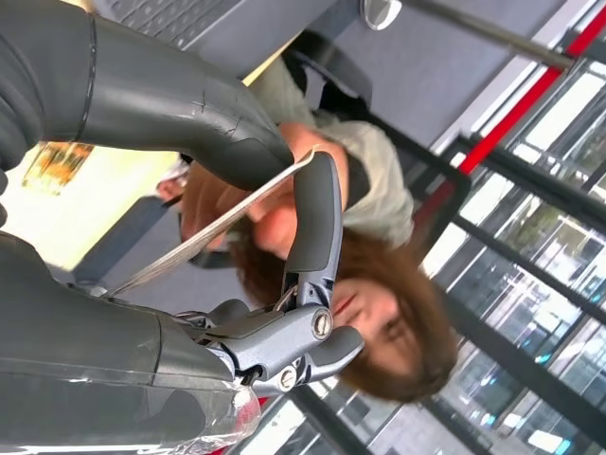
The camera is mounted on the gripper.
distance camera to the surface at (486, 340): 3098 millimeters
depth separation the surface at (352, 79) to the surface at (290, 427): 2321 millimeters
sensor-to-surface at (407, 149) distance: 1070 millimeters
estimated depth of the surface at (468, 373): 3088 millimeters
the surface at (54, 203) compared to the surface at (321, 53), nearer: The surface at (54, 203)
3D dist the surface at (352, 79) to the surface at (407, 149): 245 millimeters
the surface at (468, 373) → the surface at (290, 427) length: 1450 millimeters
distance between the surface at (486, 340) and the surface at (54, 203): 3214 millimeters
